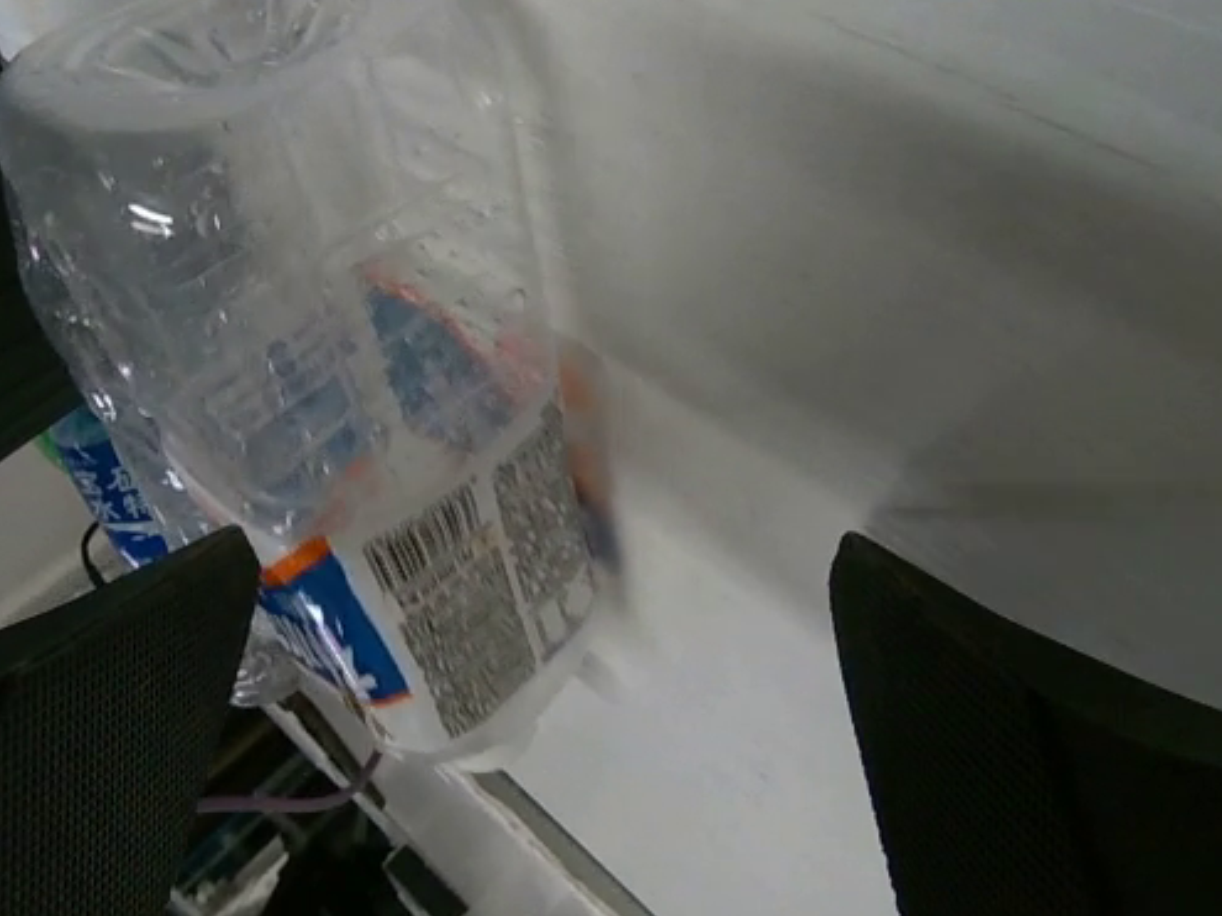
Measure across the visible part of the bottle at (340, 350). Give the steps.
True span ≈ 7.5 cm
Edge pixels: (166, 460), (530, 232)
Span in the image = √((530 - 166)² + (460 - 232)²) = 430 px
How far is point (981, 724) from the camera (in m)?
0.092
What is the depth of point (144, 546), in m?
0.403
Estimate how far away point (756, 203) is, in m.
0.131
